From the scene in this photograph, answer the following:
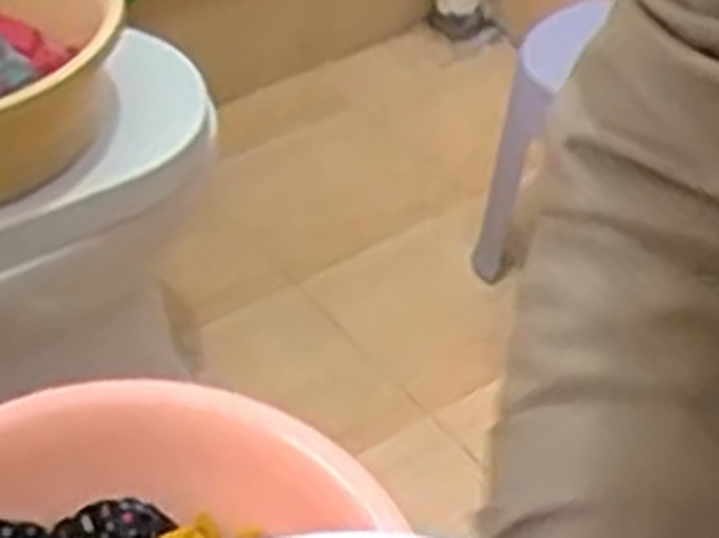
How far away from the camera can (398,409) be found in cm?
167.2

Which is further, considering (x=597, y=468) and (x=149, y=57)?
(x=149, y=57)

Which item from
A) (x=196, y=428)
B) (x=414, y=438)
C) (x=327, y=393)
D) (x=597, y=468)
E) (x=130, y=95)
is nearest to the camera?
(x=597, y=468)

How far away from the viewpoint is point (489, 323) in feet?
5.71

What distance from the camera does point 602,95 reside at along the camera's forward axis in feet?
0.94

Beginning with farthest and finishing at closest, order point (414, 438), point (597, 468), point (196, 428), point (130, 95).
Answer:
point (414, 438) > point (130, 95) > point (196, 428) > point (597, 468)

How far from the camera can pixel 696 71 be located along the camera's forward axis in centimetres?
26.5

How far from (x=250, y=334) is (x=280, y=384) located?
3.69 inches

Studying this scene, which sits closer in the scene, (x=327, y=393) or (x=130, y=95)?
(x=130, y=95)

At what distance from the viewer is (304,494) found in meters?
0.99

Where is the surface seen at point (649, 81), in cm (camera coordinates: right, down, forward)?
(5.9, -3.8, 27.4)

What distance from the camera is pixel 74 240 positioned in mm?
1244

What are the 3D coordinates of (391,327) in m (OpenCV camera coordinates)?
(0.042, 0.078, 1.742)

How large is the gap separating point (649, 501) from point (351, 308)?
4.912ft

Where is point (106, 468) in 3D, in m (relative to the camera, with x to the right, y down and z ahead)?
(-0.180, 0.142, 0.927)

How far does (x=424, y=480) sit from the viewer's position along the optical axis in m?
1.48

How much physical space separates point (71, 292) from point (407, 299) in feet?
1.86

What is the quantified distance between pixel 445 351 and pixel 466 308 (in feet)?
0.22

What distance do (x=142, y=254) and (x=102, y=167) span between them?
16.9cm

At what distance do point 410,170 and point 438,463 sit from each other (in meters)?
0.55

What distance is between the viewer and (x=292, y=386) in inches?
65.42

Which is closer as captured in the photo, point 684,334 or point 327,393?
point 684,334

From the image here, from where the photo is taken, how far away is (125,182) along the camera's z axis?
124.6cm
